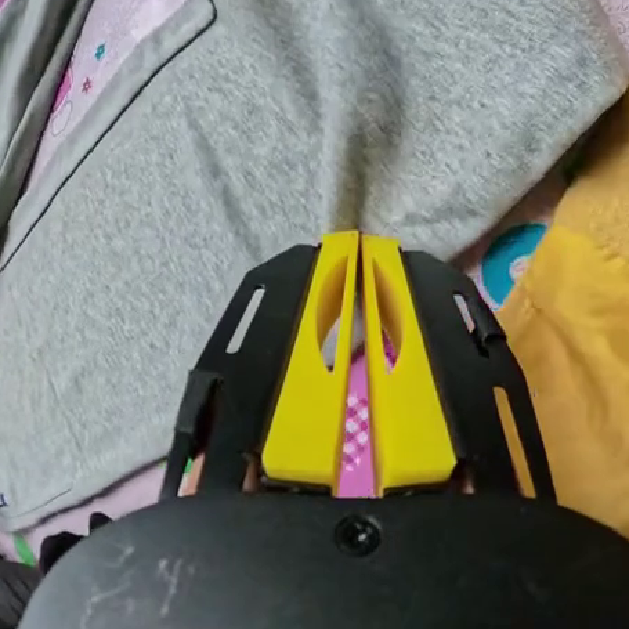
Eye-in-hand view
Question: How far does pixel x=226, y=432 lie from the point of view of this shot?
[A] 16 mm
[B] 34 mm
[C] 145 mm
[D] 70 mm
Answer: D

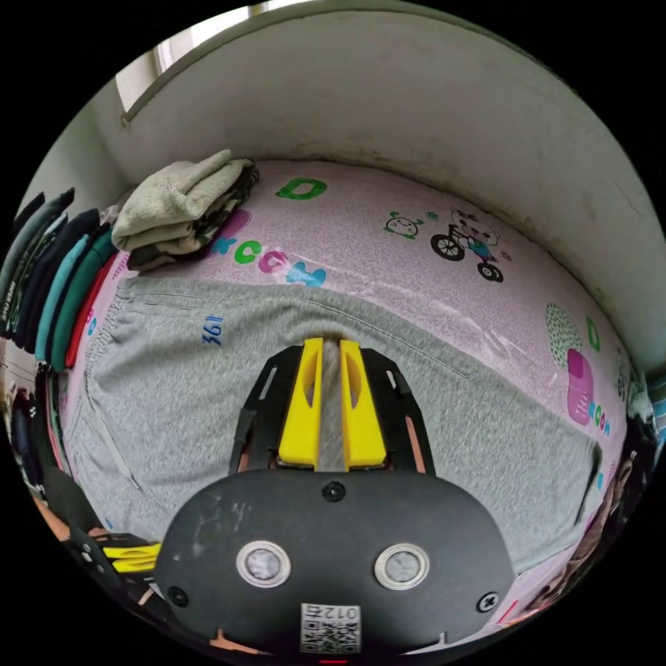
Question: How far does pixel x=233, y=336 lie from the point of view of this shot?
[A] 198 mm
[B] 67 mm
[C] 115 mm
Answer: A

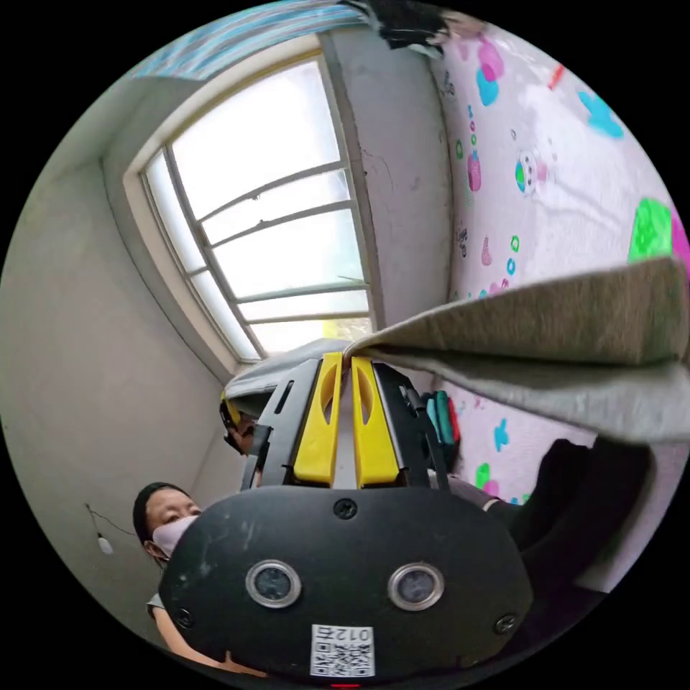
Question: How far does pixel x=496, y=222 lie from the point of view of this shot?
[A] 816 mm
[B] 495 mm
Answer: B

